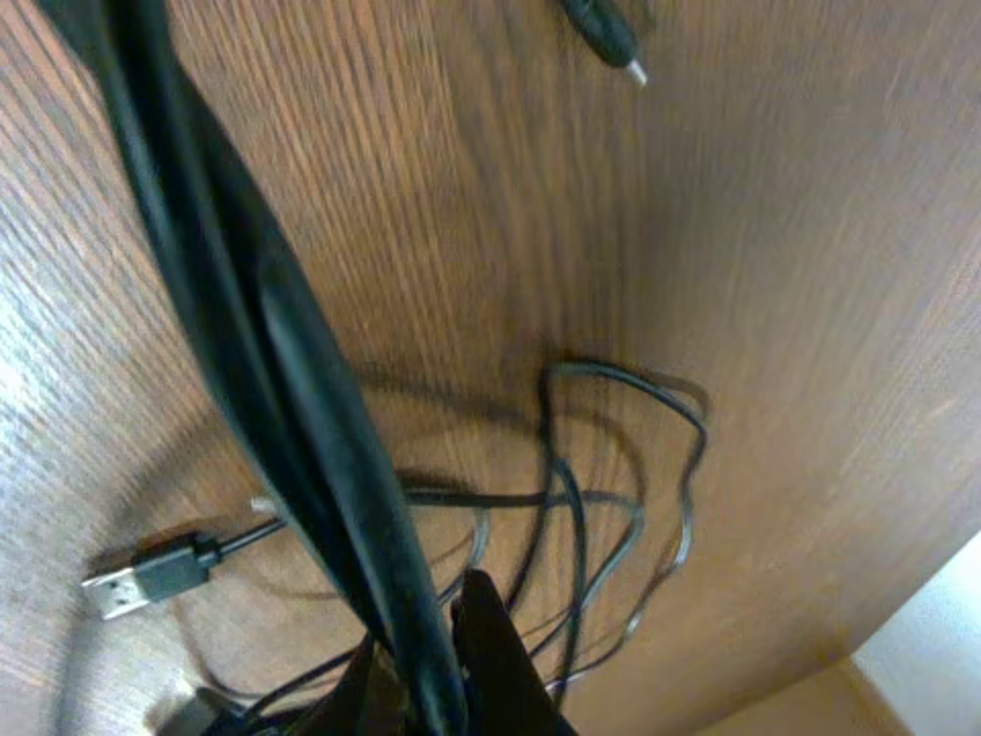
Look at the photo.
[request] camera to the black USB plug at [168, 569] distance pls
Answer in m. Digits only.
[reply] 0.186
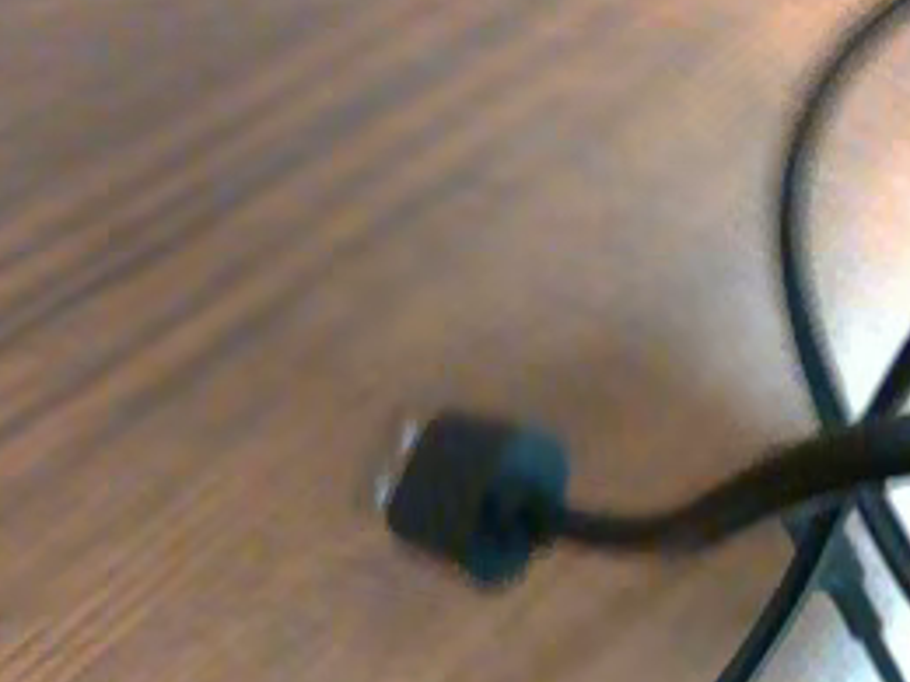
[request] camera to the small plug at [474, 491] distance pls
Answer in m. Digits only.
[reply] 0.207
